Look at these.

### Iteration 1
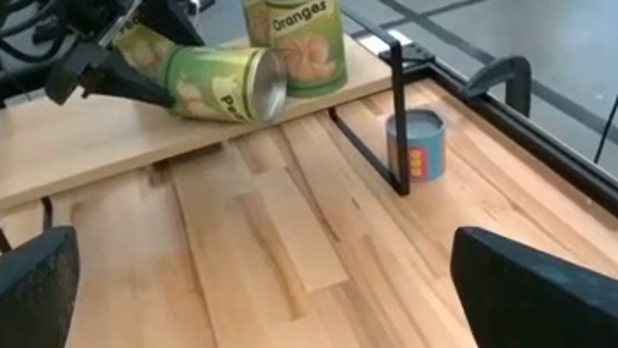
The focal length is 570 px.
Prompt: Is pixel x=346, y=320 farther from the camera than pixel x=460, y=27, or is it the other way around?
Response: pixel x=460, y=27

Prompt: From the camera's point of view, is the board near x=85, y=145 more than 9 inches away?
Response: yep

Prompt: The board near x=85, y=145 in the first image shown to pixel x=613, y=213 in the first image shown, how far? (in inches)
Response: 19.8

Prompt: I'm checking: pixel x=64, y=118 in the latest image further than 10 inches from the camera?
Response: yep


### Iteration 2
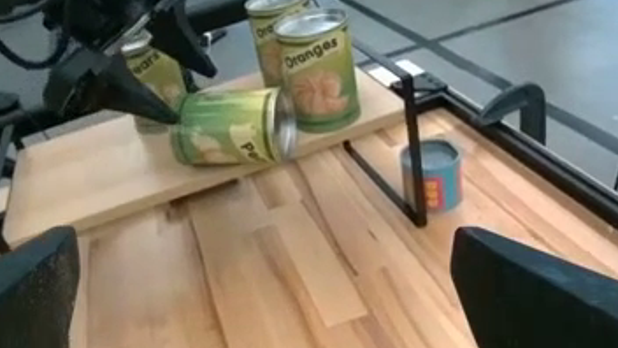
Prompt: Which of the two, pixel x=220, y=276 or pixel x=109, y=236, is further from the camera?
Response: pixel x=109, y=236

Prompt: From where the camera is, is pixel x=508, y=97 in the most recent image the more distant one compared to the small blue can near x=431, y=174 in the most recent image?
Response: yep

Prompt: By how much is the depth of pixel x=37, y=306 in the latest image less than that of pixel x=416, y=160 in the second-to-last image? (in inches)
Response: 21.9

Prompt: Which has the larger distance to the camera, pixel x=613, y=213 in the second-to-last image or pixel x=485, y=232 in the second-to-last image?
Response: pixel x=613, y=213 in the second-to-last image

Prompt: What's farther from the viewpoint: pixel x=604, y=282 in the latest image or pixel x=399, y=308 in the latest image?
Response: pixel x=399, y=308 in the latest image

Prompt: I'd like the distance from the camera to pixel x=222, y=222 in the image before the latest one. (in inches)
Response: 25.2

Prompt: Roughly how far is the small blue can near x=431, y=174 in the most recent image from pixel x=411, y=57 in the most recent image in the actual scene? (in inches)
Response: 101.7

